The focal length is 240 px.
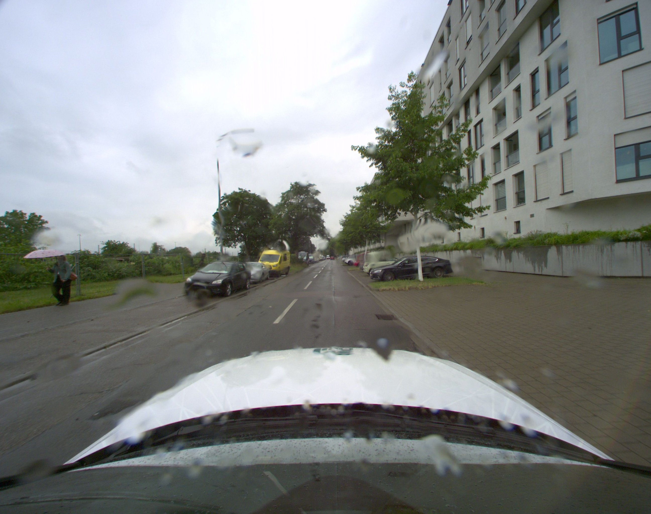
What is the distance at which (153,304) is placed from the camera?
9.26m

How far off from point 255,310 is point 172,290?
26.5 ft

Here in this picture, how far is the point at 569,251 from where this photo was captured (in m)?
10.5

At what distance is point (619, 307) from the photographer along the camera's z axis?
555cm

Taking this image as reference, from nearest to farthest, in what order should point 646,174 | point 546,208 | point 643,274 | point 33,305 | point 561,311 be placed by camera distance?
point 561,311, point 33,305, point 643,274, point 646,174, point 546,208

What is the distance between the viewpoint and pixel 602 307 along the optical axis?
5705mm

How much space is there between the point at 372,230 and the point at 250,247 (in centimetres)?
3597

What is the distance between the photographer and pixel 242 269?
43.6ft

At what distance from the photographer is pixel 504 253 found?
14.3 meters

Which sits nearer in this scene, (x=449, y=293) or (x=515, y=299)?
(x=515, y=299)

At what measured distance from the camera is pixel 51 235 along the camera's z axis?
52793 mm

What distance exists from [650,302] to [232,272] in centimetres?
1349

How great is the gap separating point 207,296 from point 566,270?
15.2 meters

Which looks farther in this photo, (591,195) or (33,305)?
(591,195)

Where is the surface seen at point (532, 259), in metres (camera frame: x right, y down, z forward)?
(10.24, 0.21, 12.34)

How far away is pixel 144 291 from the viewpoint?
1251 cm

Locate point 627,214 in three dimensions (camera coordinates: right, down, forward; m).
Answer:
(15.57, -2.12, 12.74)

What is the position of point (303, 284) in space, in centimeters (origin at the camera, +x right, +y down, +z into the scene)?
(-156, 170, 1441)

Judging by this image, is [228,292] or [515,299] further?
[228,292]

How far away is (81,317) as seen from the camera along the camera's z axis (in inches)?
277

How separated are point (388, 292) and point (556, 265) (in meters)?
7.84

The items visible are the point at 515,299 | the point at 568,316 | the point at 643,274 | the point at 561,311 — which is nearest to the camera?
the point at 568,316

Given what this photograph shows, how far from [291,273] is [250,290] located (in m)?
13.8
